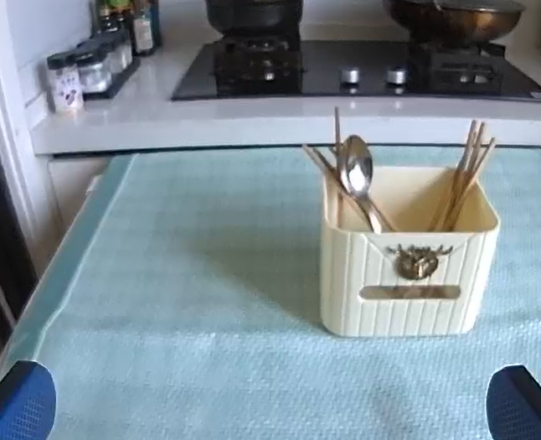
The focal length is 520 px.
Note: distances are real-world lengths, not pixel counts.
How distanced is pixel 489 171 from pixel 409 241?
16.94 inches

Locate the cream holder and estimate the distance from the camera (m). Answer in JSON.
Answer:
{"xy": [405, 272], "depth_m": 0.454}

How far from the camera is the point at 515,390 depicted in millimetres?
95

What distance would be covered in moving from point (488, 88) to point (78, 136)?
0.794 meters

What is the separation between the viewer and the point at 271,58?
3.412 ft

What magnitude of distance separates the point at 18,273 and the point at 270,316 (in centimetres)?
65.5

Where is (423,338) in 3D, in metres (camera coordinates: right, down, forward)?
(0.156, 0.120, 0.503)

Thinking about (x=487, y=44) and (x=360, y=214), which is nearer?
(x=360, y=214)

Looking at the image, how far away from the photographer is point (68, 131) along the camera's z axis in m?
0.864

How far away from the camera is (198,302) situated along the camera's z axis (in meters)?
0.560

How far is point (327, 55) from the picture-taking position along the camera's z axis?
3.776 ft

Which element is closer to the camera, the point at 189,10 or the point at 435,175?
the point at 435,175

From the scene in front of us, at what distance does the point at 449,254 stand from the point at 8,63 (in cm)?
74.7

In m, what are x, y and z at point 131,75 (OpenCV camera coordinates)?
(-0.308, -0.322, 1.094)

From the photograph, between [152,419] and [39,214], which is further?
[39,214]

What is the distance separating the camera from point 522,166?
79.3 cm

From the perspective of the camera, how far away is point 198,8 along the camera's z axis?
4.246 feet

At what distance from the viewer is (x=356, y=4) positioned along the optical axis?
128.3 centimetres
